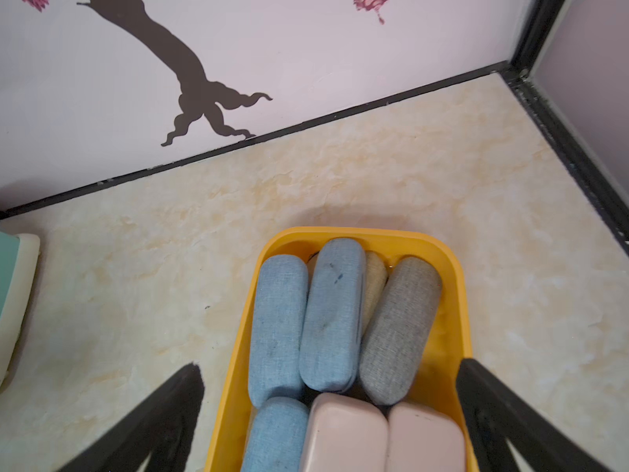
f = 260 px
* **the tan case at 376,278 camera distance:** 33.9 cm
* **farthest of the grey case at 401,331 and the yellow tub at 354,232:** the yellow tub
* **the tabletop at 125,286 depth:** 49.0 cm
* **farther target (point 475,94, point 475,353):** point 475,94
